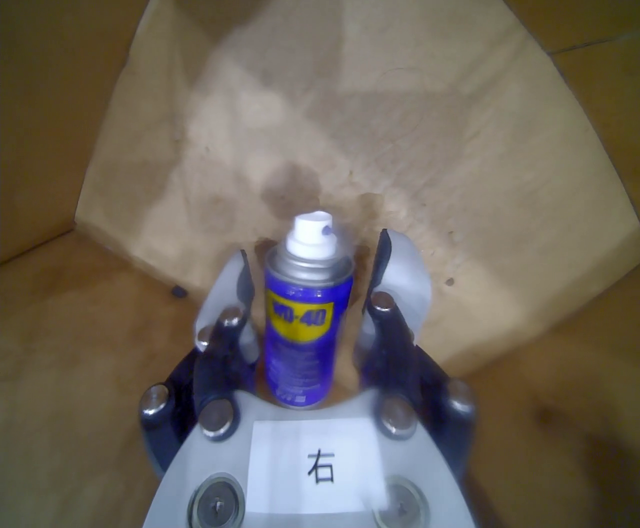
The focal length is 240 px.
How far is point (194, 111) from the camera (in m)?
0.110
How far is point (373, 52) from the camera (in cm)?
9.4
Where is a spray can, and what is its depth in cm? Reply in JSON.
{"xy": [307, 270], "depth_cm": 9.0}
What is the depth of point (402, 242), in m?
0.100
